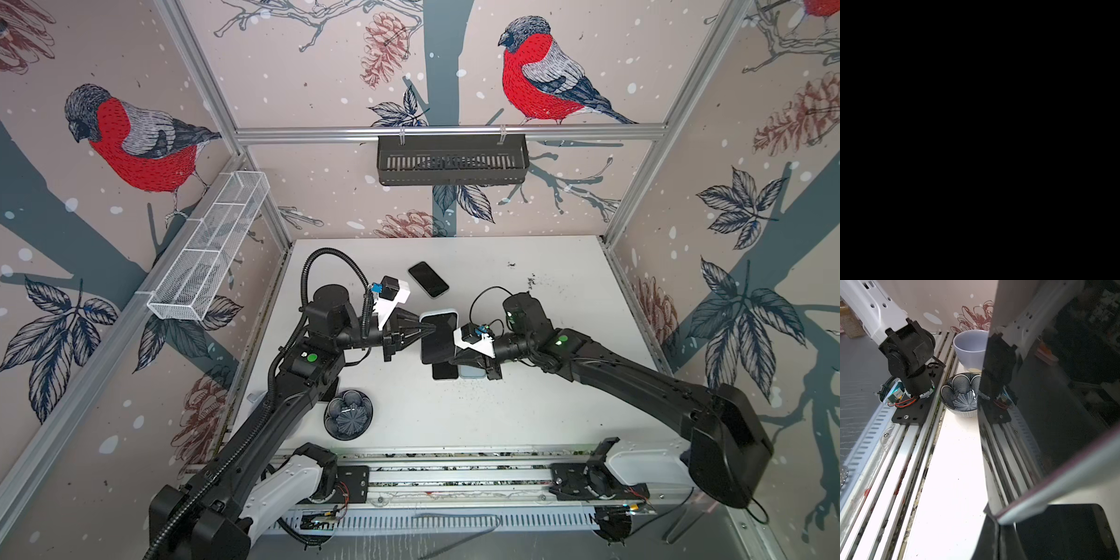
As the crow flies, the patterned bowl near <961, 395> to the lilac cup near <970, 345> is 17 cm.
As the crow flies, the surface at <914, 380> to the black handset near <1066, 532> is 40 cm.
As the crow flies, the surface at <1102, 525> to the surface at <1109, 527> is 1 cm.
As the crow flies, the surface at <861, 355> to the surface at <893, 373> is 29 cm.
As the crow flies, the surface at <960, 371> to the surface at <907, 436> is 23 cm.
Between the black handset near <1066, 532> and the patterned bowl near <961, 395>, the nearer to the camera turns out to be the black handset.
